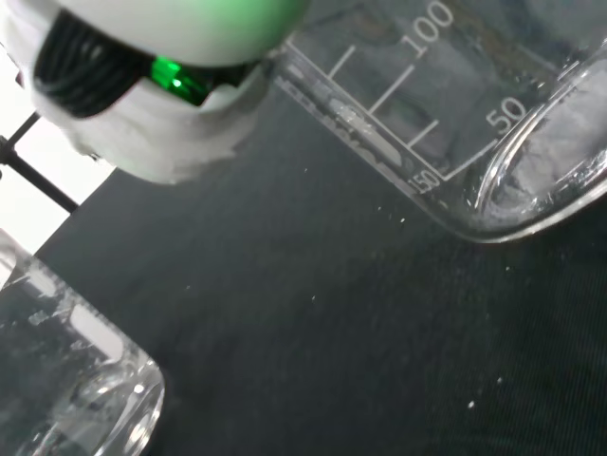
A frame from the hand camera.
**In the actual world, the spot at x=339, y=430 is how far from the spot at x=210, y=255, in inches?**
5.6 inches.

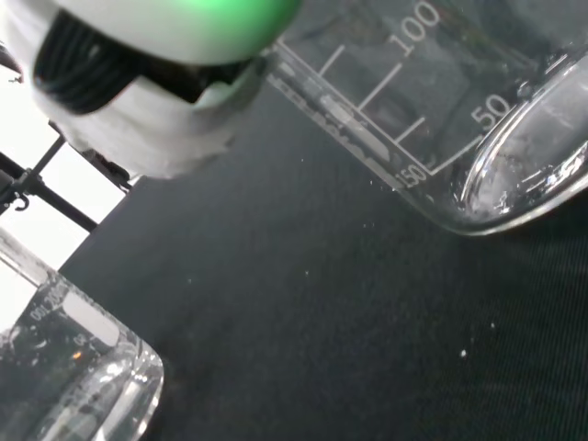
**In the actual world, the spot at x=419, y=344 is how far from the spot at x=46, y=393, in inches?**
4.2 inches.

